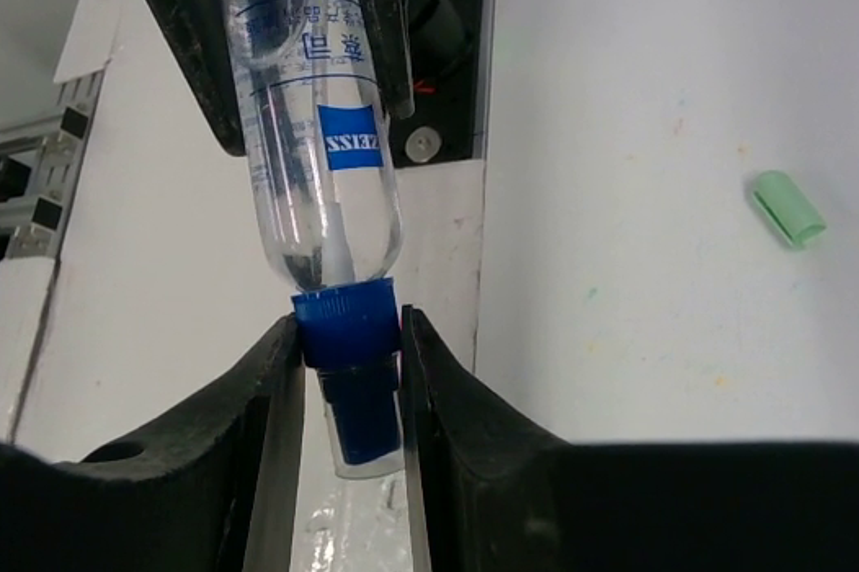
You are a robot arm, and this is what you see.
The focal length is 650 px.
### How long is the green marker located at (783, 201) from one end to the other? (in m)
Approximately 0.042 m.

